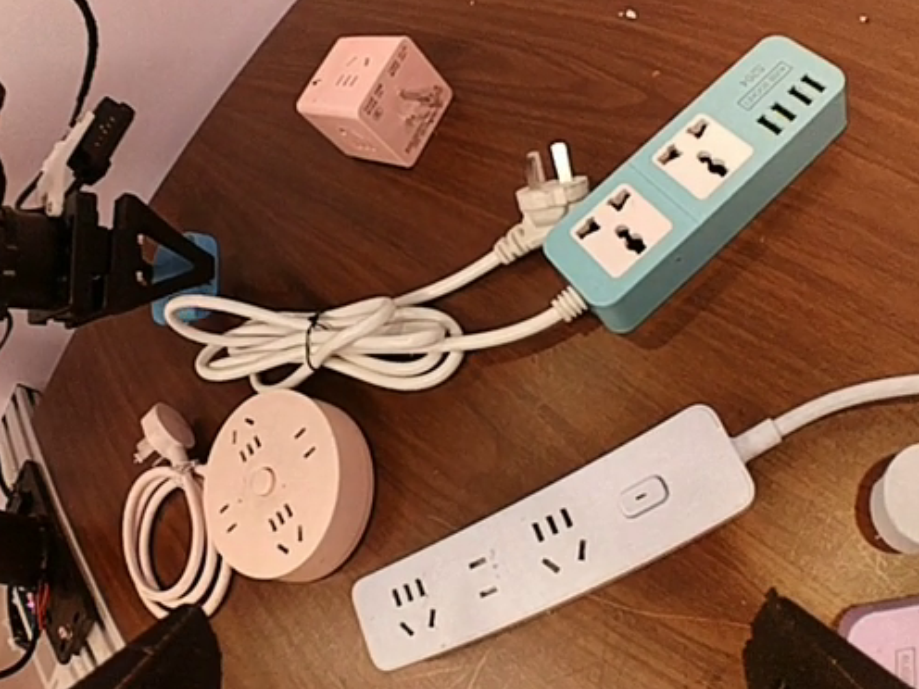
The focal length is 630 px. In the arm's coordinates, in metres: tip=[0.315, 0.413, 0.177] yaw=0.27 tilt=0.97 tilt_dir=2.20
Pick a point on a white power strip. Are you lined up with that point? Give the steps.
White power strip: at (673, 484)
Spot straight below the gripper: (673, 614)
Error right in the image ≈ 0.008 m
Error up in the image ≈ 0.048 m
Image right, in the arm's axes = (cos(yaw), sin(yaw)) = (cos(0.27), sin(0.27)) = (0.964, 0.267)
Image up, in the arm's axes = (-sin(yaw), cos(yaw)) = (-0.267, 0.964)
Move = error right × image right + error up × image up = 0.008 × (0.964, 0.267) + 0.048 × (-0.267, 0.964) = (-0.005, 0.048) m
Target = tip + move = (0.315, 0.413) + (-0.005, 0.048) = (0.310, 0.461) m
Distance to move = √((-0.005)² + 0.048²) = 0.048 m
Lined up (within 0.02 m)? 0.048 ≥ 0.02, so no
